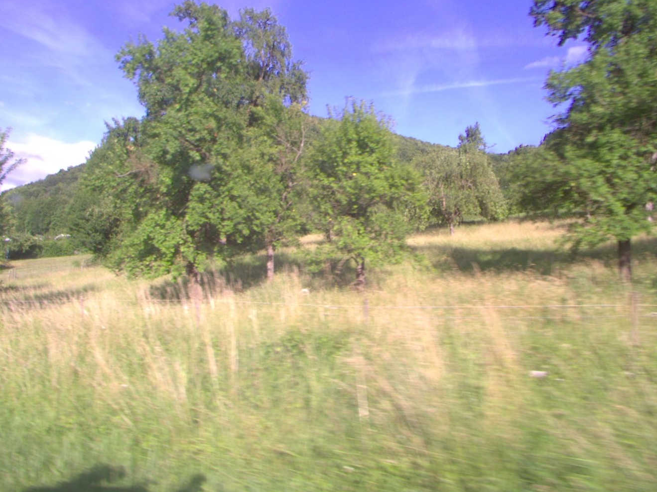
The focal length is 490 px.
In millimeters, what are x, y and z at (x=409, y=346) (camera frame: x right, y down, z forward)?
(900, 1088, 5444)

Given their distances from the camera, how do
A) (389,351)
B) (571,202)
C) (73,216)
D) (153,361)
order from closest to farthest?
(389,351), (153,361), (571,202), (73,216)

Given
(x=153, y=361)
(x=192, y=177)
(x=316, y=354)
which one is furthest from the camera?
(x=192, y=177)

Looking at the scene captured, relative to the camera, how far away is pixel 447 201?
3643 cm

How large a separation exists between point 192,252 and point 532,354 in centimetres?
1115

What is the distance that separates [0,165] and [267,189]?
796 cm

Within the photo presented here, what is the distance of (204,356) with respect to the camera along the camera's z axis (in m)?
7.59

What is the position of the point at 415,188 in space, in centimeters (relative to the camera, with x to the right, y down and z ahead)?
(282, -179, 1606)

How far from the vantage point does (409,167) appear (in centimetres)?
1551

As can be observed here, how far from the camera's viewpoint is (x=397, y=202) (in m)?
16.7

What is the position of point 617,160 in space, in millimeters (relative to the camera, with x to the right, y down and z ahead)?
(6671, -1882, 11520)

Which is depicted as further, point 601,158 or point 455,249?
point 455,249

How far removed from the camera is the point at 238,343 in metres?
7.81

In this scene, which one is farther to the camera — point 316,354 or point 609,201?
point 609,201

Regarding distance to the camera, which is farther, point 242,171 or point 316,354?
point 242,171

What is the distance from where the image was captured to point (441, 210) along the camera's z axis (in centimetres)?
3710

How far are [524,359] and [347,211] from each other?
1060 centimetres

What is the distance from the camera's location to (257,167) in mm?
15594

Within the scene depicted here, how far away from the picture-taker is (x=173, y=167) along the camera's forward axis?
15.6m

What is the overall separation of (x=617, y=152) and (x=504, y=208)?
38161 mm

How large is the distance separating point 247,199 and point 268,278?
616 cm

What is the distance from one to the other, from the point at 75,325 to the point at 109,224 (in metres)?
38.3

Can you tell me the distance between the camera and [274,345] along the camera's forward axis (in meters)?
7.62
